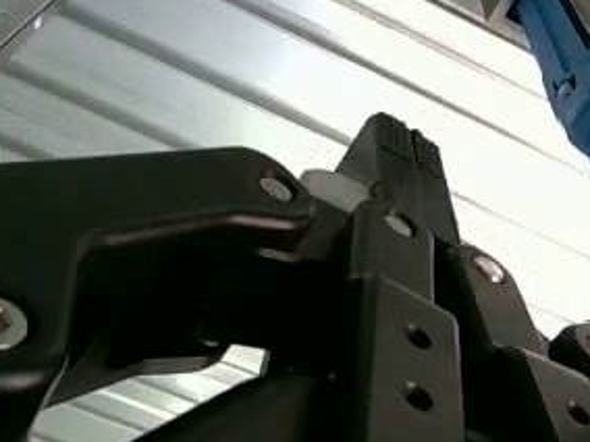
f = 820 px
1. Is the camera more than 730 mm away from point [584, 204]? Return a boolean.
False
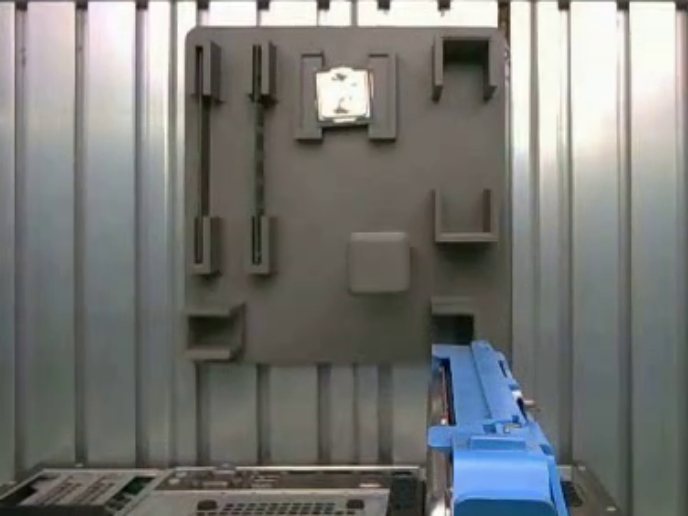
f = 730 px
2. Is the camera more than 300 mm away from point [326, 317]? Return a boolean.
True
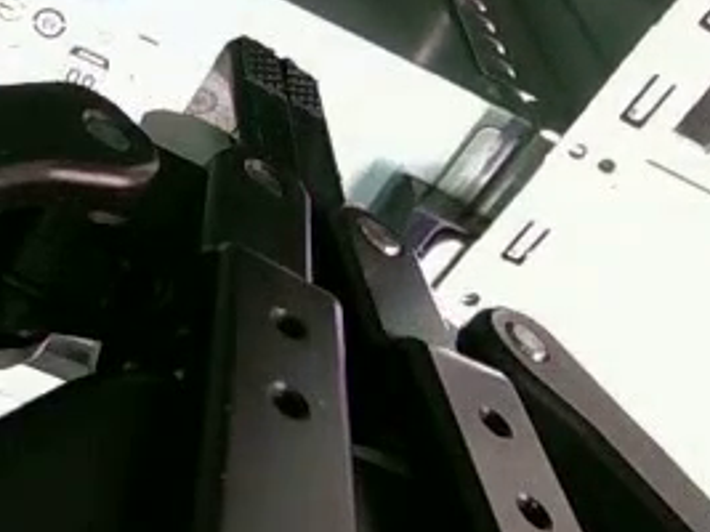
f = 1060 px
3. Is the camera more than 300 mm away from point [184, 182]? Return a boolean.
False
